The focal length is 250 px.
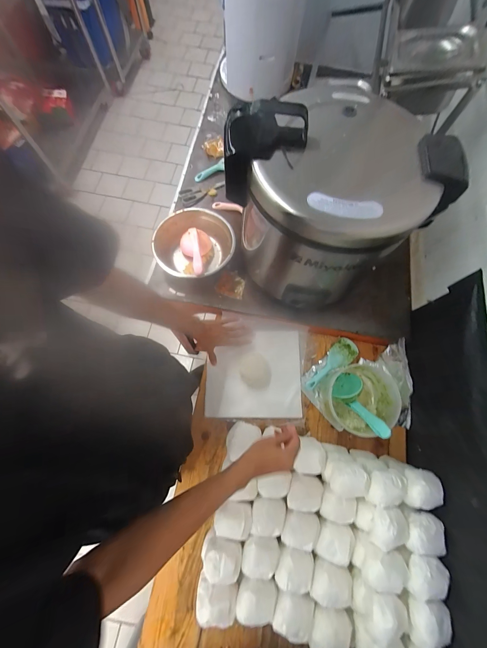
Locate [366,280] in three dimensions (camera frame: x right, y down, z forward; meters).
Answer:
(0.368, -0.132, 0.756)

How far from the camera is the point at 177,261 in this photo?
2.627ft

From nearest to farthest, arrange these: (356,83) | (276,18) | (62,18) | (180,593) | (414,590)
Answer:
(414,590), (180,593), (356,83), (276,18), (62,18)

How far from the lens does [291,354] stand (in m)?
0.74

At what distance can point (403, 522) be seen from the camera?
52.7cm

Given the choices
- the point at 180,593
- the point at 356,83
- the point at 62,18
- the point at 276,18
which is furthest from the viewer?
the point at 62,18

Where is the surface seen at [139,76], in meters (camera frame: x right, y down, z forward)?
(-0.803, -1.921, 1.948)

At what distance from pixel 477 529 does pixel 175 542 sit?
546mm

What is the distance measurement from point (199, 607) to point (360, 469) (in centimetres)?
43.1

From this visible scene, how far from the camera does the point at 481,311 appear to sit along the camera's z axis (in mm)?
538

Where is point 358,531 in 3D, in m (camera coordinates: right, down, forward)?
(0.261, 0.473, 0.572)

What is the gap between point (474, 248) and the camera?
0.59 m

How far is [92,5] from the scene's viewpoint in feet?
5.05

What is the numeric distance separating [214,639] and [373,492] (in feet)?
1.57

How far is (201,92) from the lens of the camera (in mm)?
1951

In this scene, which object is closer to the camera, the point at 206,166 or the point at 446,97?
the point at 446,97

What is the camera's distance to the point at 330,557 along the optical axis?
54.4 cm

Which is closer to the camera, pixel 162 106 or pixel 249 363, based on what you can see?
pixel 249 363

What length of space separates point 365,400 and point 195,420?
48.1 cm

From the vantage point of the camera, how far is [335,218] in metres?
0.43

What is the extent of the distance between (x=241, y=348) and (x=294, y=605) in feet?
1.86

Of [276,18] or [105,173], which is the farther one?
[105,173]

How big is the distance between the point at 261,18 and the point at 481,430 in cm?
124.1
